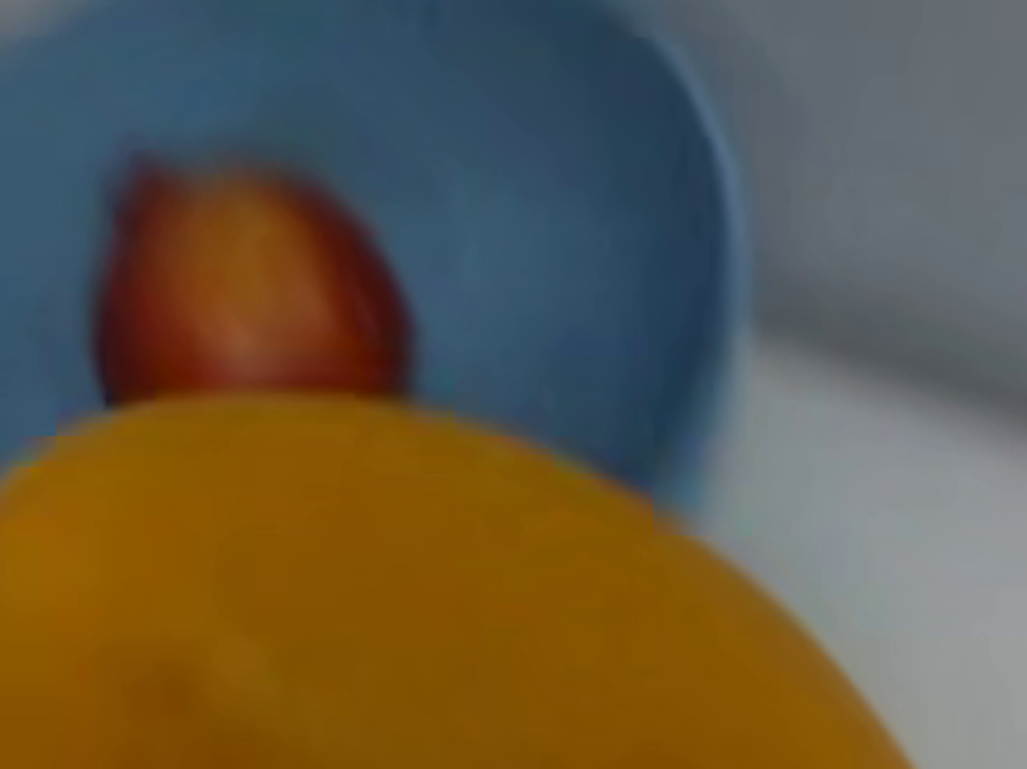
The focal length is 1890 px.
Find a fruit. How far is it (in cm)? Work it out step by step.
Position in the image: (244, 281)
Opposite edges: (102, 284), (389, 277)
Size in the image = sqrt((389 - 102)**2 + (284 - 277)**2) = 287 px
Physical size ~ 6.8 cm
Distance = focal length * physical size / size in the image = 1890 * 6.8 / 287 = 44.8 cm
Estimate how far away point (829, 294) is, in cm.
44.7
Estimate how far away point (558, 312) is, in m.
0.437
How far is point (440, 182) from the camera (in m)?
0.455
